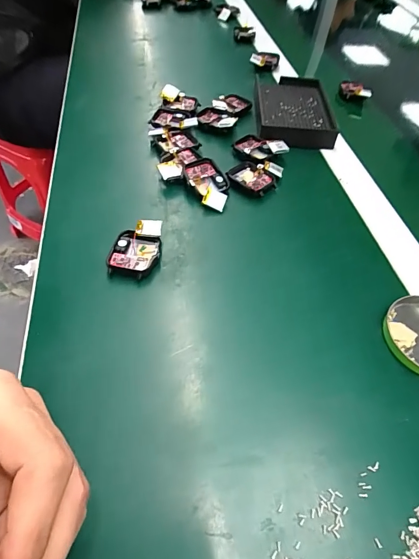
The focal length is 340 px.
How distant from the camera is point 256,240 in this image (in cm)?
30.7

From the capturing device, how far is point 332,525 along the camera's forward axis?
180 millimetres

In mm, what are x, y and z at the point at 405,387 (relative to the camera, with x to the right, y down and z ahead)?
(136, 75, 234)

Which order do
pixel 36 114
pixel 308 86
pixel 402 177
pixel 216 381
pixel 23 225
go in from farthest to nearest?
pixel 402 177 → pixel 23 225 → pixel 36 114 → pixel 308 86 → pixel 216 381

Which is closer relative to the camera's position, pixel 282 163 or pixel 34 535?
pixel 34 535

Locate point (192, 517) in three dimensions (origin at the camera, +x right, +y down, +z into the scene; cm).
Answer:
(-0.9, 12.7, 18.0)

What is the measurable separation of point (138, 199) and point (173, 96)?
181mm

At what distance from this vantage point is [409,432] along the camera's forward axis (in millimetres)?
214

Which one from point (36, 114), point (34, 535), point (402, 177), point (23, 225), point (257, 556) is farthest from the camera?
point (402, 177)

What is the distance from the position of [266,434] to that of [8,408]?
5.68 inches

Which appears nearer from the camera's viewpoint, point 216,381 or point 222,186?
point 216,381

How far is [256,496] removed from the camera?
0.187 metres

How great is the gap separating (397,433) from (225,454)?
11.1 cm

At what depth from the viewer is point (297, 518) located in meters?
0.181

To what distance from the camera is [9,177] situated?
3.665 feet

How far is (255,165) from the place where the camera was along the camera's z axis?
0.361 m

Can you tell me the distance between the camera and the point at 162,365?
233mm

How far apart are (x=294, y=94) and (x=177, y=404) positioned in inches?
17.02

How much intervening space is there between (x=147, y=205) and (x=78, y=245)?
0.239 ft

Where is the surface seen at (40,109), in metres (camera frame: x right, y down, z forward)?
(-0.357, -0.359, 0.745)

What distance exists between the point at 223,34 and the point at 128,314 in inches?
25.24

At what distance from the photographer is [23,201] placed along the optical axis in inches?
51.93

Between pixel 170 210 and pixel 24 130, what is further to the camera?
pixel 24 130
